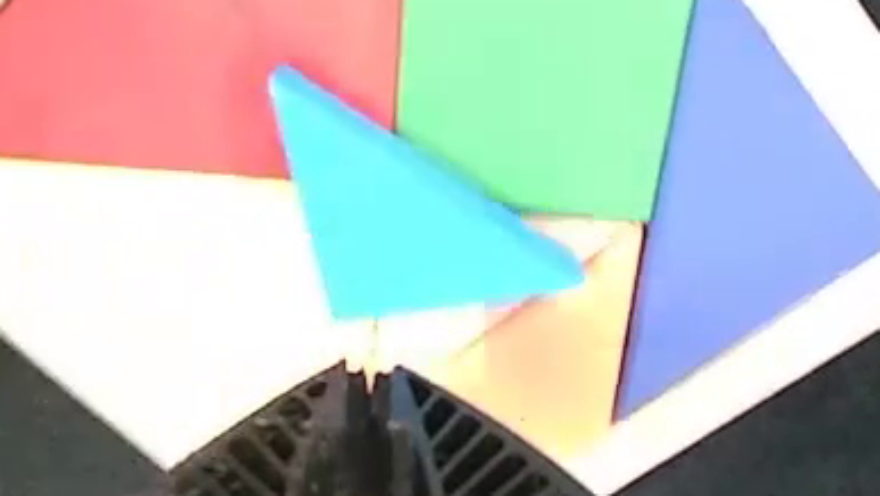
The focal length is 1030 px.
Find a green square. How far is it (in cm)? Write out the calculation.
Position in the image: (544, 73)
Edge pixels: (400, 61), (679, 84)
Apparent size = √((679 − 400)² + (84 − 61)²) = 280 px
Physical size ≈ 3.6 cm
Distance from the camera = focal length × physical size / apparent size = 1030 × 3.6 / 280 = 13.2 cm
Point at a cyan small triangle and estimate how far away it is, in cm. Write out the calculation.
Position in the image: (394, 210)
Edge pixels: (338, 322), (439, 157)
Apparent size = √((439 − 338)² + (322 − 157)²) = 193 px
Physical size ≈ 2.7 cm
Distance from the camera = focal length × physical size / apparent size = 1030 × 2.7 / 193 = 14.4 cm
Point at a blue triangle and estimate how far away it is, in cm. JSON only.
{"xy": [744, 210], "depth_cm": 14.3}
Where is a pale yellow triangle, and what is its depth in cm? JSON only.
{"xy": [130, 278], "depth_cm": 15.2}
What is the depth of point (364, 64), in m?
0.134
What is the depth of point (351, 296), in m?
0.141
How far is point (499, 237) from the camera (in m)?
0.136
